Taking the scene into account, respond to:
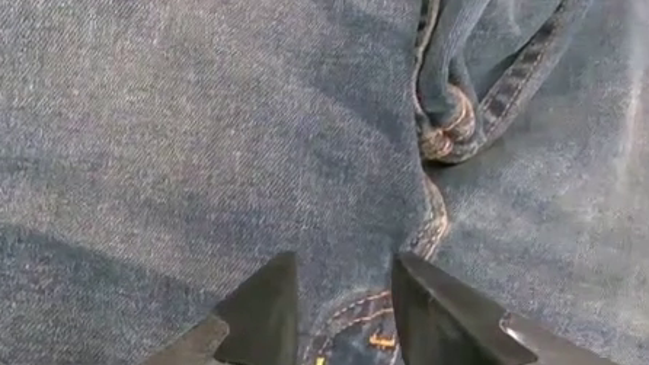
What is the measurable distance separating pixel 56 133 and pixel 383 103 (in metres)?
0.10

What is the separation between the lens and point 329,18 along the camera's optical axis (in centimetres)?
15.4

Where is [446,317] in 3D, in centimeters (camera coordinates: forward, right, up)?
(7.5, 1.9, -2.1)

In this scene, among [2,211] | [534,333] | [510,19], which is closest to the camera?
[534,333]

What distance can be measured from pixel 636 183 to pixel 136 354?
20.2 centimetres

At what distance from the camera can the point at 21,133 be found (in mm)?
128

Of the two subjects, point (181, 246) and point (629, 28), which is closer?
point (181, 246)

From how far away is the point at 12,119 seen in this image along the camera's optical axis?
127mm

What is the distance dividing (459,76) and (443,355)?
0.11 meters

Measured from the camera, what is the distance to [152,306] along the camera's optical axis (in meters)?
0.13

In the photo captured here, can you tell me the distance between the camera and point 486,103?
0.18 meters

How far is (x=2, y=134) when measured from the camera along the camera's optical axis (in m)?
0.13

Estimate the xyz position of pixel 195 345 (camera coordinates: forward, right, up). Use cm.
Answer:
(6.3, -1.8, -2.2)

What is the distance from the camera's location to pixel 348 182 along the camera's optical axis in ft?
0.49

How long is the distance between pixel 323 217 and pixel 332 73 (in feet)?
0.15

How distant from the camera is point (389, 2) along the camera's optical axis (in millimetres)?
157

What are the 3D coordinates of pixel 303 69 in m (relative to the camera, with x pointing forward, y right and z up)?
(0.151, -0.007, 0.036)

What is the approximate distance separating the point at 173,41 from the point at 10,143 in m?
0.06

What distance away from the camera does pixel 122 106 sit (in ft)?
0.45

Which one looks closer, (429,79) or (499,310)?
(499,310)

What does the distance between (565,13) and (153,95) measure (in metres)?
0.16

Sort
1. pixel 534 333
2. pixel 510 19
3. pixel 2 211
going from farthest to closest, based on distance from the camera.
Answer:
1. pixel 510 19
2. pixel 2 211
3. pixel 534 333

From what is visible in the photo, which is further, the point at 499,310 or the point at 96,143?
the point at 96,143
